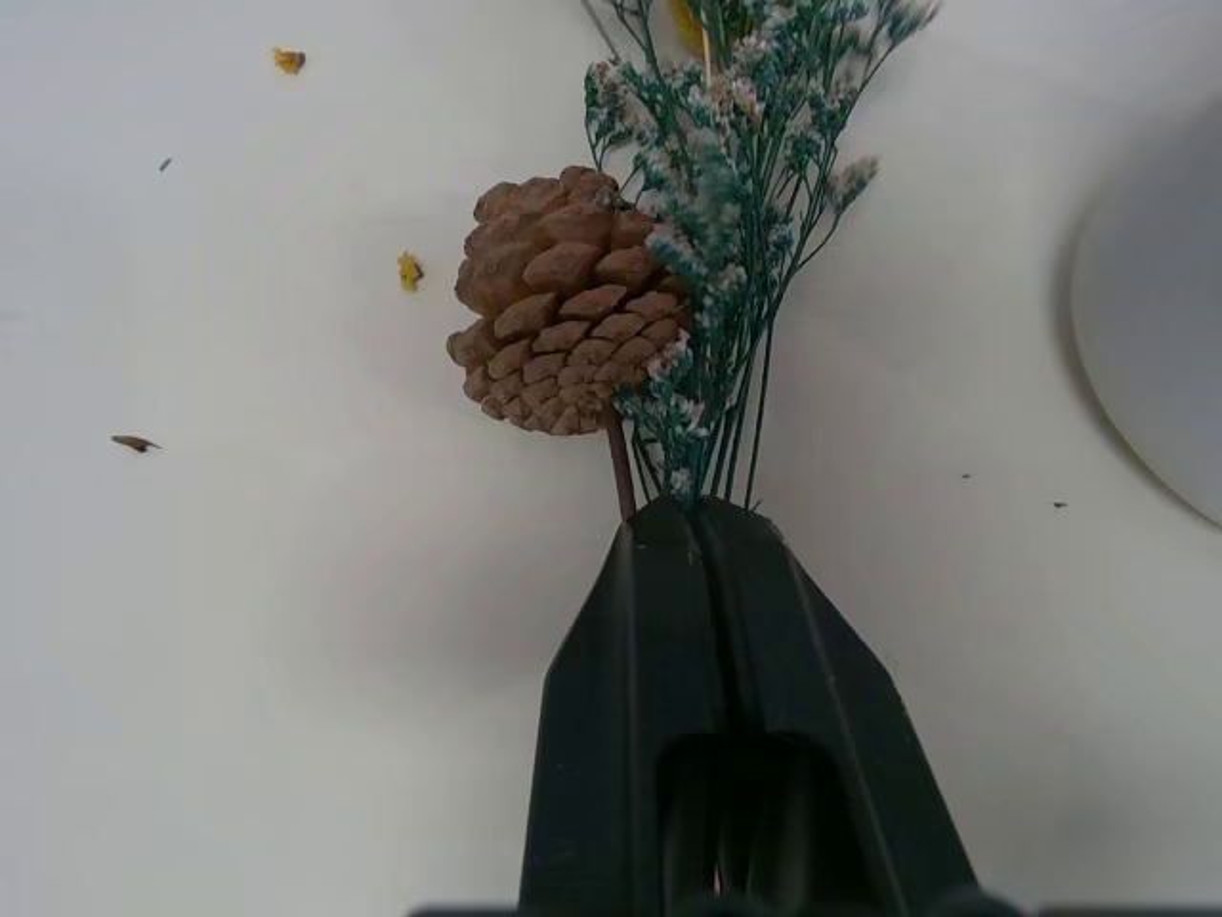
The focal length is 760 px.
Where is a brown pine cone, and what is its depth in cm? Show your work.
Pixel: (569, 295)
Opposite edges: (541, 430), (599, 175)
Size in pixels = √((599 − 541)² + (430 − 175)²) = 262 px
Actual size ≈ 3.9 cm
Depth = focal length × actual size ÷ size in pixels = 760 × 3.9 ÷ 262 = 11.3 cm
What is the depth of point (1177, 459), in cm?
12.3
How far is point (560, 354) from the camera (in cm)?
10.9
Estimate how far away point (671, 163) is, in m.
0.12
